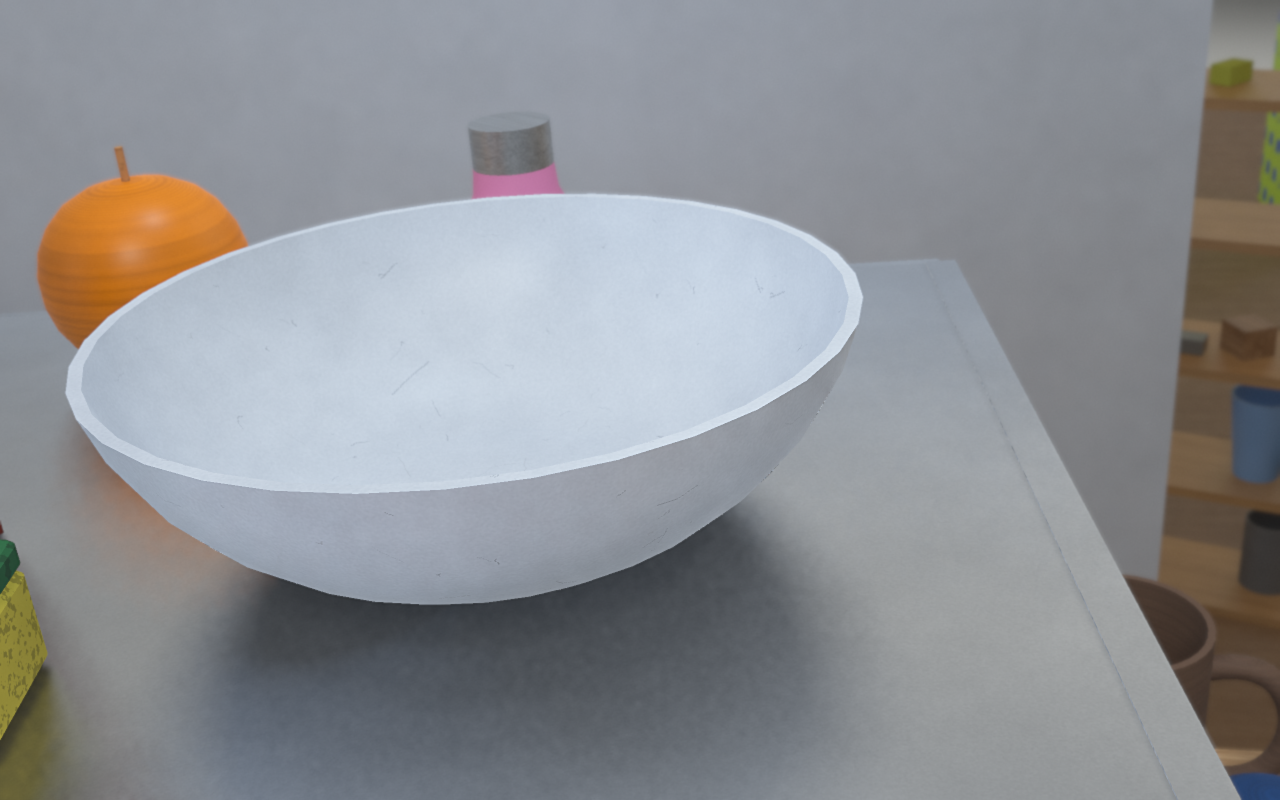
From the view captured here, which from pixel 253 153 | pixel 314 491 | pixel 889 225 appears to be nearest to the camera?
pixel 314 491

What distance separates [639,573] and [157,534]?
0.119 meters

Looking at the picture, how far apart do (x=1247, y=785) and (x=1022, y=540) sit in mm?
283

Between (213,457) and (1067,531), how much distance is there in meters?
0.194

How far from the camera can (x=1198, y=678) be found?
54.9cm

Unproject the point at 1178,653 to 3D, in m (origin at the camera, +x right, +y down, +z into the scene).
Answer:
(0.228, 0.107, 0.594)

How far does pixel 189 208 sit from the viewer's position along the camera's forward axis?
408mm

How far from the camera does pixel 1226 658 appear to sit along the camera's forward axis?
0.563 metres

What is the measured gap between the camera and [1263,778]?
0.524m

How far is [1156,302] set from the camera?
0.910m

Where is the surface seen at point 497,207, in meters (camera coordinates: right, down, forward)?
(-0.039, -0.053, 0.387)

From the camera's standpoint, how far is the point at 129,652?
28.9cm

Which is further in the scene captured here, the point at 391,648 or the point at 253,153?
the point at 253,153

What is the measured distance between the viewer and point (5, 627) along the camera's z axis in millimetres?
268

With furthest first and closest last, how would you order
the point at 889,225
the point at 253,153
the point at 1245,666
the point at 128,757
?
1. the point at 253,153
2. the point at 889,225
3. the point at 1245,666
4. the point at 128,757

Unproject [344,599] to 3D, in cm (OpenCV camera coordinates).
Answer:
(-6.3, 4.3, 30.1)

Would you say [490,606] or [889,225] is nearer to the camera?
[490,606]

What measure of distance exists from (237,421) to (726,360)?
0.398 feet

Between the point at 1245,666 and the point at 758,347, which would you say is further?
the point at 1245,666

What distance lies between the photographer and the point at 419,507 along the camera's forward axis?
23.7cm

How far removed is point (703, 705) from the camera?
0.259m

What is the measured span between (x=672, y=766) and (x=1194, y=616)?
1.322 ft

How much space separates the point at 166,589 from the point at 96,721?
0.047 m
